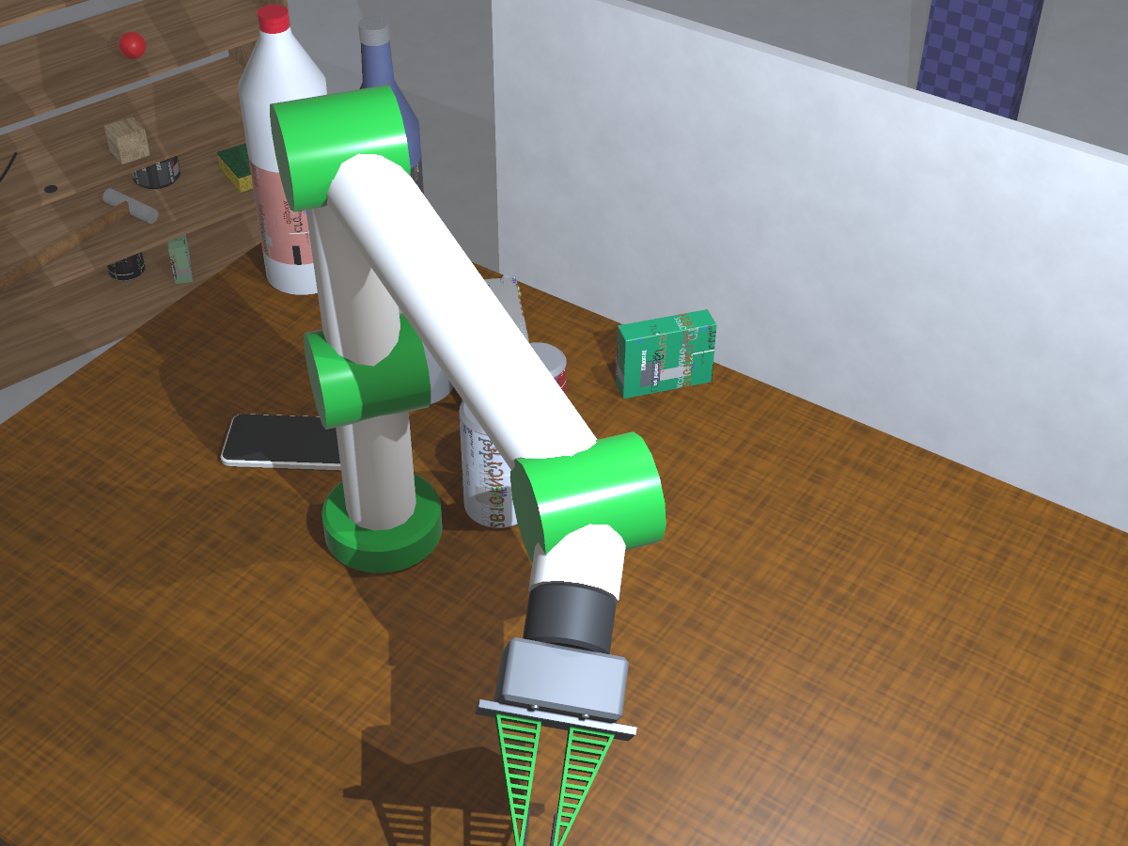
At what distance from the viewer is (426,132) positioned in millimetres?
3211

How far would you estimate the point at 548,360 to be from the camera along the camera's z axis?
4.550 feet

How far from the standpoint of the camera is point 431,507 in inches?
54.62

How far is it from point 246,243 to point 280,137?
1.813 m

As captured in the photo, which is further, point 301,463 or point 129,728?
point 301,463

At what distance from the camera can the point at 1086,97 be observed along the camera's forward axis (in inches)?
131.04

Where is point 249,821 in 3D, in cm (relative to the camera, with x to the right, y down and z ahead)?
(-24.0, 30.4, 118.2)

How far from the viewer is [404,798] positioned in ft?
3.930

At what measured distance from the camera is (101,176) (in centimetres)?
250.7

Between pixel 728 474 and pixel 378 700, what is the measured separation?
411 millimetres

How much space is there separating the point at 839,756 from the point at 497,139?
1141mm

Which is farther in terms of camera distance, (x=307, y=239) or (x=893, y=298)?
(x=893, y=298)

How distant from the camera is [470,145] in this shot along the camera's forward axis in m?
3.173

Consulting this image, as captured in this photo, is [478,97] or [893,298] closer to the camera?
[893,298]

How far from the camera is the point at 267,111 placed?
1531 millimetres

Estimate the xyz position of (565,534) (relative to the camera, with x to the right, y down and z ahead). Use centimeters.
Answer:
(0.1, 7.6, 104.9)

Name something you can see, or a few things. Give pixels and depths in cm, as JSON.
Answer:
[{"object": "phone", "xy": [280, 443], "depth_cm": 149.0}]

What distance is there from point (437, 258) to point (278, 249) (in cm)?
58.3
